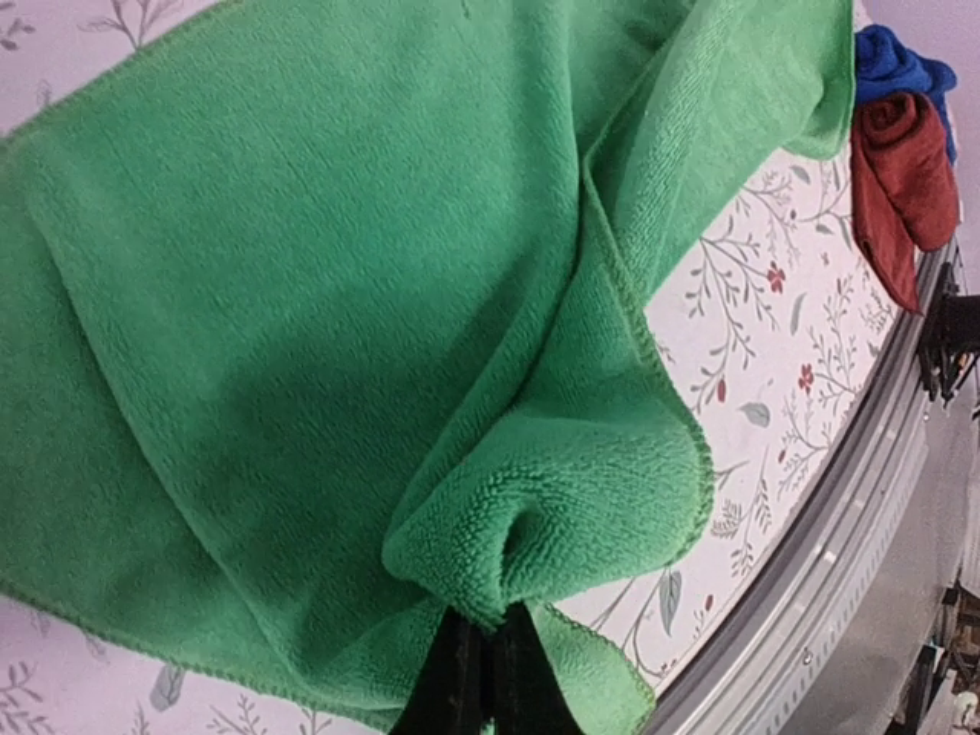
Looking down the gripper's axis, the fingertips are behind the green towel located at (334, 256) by 7.7 cm.
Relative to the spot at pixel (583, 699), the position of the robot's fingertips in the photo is higher.
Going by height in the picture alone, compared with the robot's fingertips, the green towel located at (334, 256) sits higher.
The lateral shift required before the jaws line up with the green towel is 4.3 cm to the left.
